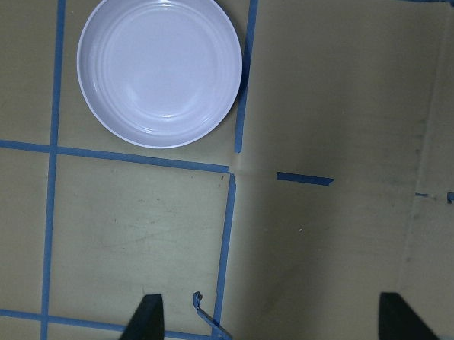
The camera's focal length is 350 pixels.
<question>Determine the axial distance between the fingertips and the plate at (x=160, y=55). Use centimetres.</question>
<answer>30.2cm.</answer>
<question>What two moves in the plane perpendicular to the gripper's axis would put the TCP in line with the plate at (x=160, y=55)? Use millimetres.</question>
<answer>120mm left, 172mm up.</answer>
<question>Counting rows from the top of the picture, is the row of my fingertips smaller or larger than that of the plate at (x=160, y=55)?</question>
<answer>Larger.</answer>
